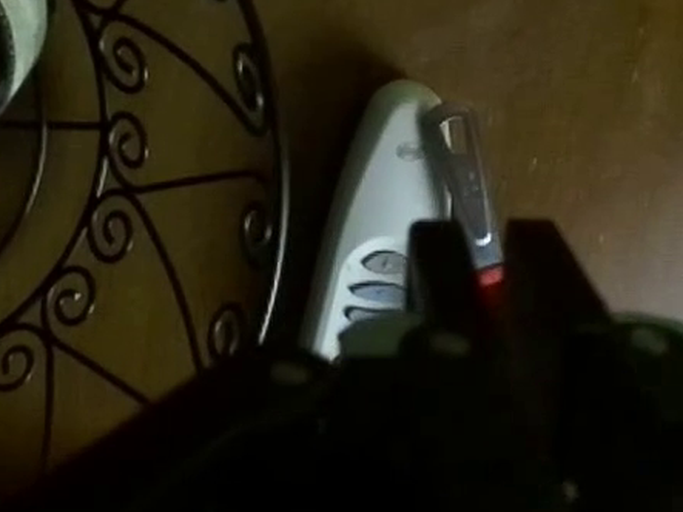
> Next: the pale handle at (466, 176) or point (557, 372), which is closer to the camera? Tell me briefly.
Of the pale handle at (466, 176) and point (557, 372), the shallower in depth is point (557, 372).
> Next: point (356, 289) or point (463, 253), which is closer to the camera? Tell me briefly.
Of point (356, 289) and point (463, 253), the shallower in depth is point (463, 253).
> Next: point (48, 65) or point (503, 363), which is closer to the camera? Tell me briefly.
Of point (48, 65) and point (503, 363), the shallower in depth is point (503, 363).
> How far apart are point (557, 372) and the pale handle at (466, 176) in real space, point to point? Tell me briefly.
The actual distance between point (557, 372) and the pale handle at (466, 176) is close to 286mm.
